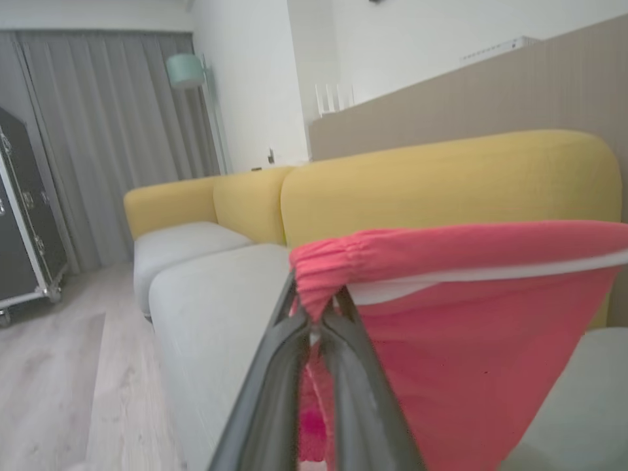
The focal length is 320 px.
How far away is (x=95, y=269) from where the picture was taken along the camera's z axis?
2815 millimetres

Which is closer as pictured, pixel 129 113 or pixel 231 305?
pixel 231 305

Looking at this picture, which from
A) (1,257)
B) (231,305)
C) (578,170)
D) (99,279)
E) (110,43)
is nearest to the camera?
(578,170)

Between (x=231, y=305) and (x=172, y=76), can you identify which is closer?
(x=231, y=305)

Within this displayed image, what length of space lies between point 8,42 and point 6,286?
6.615 feet

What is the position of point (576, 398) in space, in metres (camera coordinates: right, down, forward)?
(0.315, 0.195, 0.363)

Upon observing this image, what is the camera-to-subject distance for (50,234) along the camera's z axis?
2263 millimetres

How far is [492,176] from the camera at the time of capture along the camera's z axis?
62.6 centimetres

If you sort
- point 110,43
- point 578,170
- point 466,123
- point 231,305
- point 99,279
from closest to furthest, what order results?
1. point 578,170
2. point 231,305
3. point 466,123
4. point 99,279
5. point 110,43

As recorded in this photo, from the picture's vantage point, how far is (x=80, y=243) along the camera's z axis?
2.76 meters

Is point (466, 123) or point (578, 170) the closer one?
point (578, 170)

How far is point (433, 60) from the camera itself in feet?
4.34

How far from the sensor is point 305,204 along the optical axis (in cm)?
128.3

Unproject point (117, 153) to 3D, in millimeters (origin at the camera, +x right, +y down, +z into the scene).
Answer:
(-1752, -732, 2849)

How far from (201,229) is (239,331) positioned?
154.2cm

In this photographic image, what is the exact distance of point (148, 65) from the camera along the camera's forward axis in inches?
115.18

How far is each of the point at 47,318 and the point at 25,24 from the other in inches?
91.16

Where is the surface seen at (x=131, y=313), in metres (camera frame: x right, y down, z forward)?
(-1.004, 0.429, 1.728)

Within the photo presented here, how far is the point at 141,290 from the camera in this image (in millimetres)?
1397

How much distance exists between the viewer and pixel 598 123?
70.0cm

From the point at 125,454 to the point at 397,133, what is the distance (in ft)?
4.36

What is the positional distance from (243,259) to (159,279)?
0.32 meters

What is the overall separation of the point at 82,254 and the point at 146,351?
2.02m
